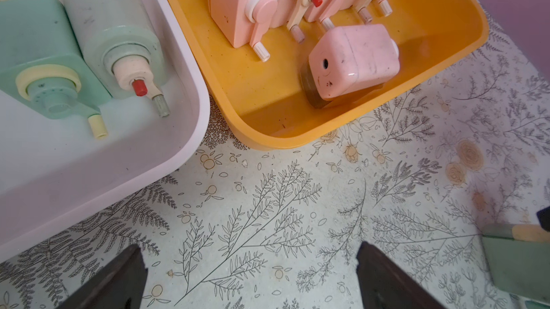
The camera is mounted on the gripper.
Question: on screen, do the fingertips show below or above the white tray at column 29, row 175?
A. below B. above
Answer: A

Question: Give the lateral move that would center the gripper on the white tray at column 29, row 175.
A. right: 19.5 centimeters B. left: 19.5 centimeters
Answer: B

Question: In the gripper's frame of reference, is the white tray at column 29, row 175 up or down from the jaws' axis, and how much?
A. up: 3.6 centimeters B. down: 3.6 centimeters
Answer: B

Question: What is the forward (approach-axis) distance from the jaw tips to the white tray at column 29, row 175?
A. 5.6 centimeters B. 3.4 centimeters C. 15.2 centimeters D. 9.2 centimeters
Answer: D

